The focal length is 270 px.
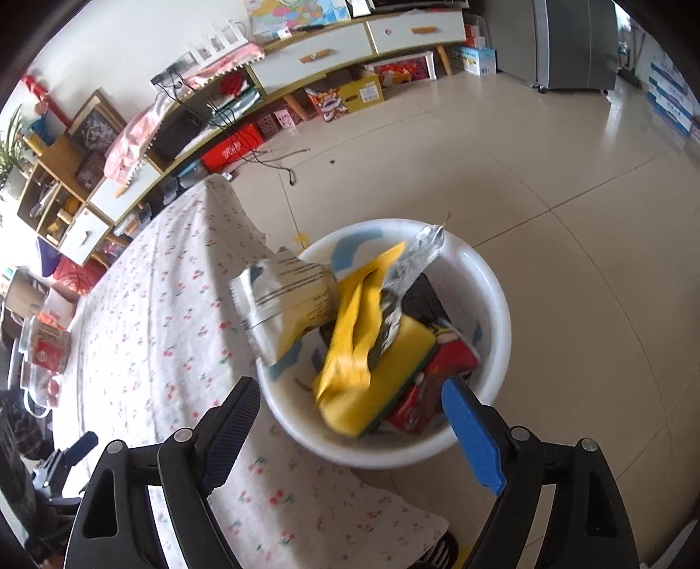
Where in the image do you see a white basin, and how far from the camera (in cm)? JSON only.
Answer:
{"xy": [490, 307], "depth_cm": 17.2}

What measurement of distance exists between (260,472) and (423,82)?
1.445m

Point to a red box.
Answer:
(44,355)

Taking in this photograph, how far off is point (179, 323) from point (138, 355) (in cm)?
8.4

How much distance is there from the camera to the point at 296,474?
0.591 ft

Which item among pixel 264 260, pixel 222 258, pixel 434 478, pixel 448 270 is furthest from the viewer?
pixel 434 478

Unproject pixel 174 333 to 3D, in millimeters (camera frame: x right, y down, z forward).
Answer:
(-185, 26, 237)

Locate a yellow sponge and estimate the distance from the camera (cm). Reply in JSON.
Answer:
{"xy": [394, 363], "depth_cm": 16.5}

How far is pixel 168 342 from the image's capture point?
0.234m

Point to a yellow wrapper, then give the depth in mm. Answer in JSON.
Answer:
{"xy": [355, 328], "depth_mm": 182}

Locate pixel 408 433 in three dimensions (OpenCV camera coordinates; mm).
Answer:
(41, 91, 178)

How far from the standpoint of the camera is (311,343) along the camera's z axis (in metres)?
0.258

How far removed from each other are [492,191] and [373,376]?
2.050 ft

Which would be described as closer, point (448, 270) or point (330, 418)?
point (330, 418)

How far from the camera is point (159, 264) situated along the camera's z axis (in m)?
0.295

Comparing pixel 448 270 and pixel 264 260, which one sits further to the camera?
pixel 448 270

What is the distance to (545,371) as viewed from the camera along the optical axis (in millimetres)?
393

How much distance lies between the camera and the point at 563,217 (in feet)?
1.587

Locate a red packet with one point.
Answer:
(442,372)

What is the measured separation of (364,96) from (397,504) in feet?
4.077

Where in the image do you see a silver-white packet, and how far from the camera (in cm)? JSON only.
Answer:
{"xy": [285, 302], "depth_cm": 19.9}

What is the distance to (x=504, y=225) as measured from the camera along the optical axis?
0.524m

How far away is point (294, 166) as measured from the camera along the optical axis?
83.4cm
